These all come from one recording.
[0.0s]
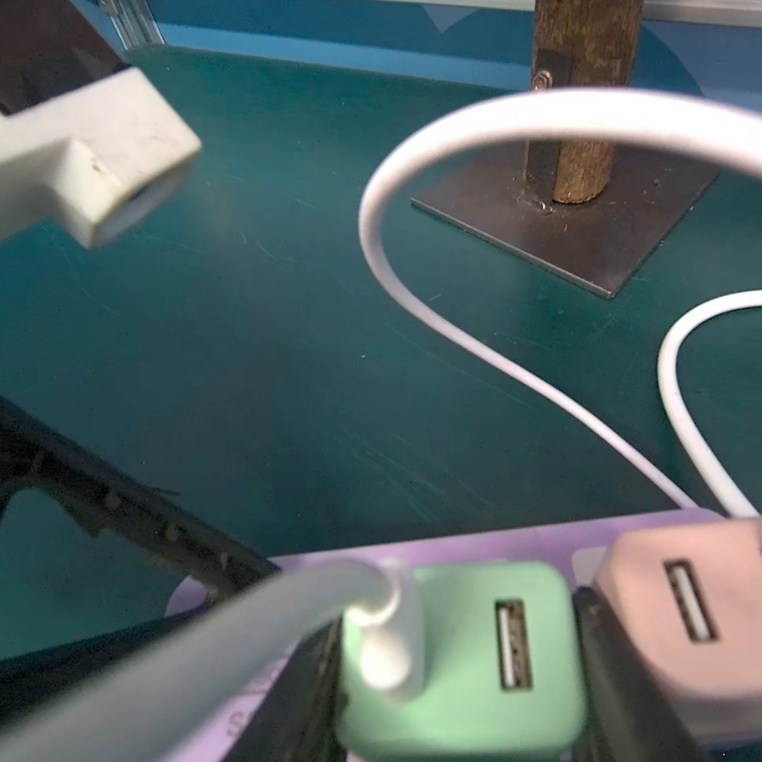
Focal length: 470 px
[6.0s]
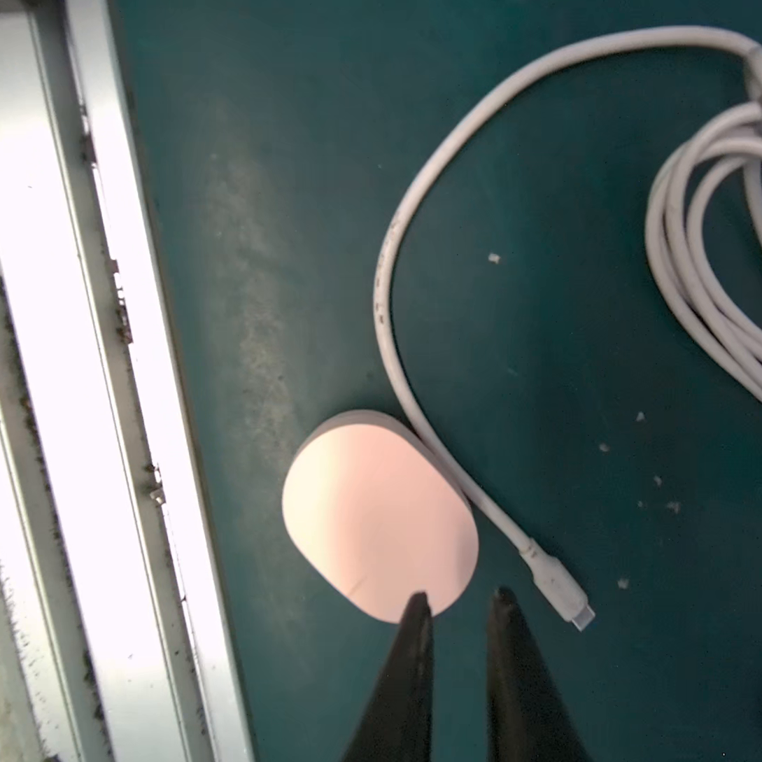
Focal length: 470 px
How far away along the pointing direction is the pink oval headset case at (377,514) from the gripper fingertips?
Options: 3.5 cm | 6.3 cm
3.5 cm
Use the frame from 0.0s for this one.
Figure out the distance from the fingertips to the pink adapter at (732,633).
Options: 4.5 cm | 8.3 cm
4.5 cm
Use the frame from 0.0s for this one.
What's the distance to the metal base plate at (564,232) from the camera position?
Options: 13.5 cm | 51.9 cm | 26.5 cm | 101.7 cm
26.5 cm
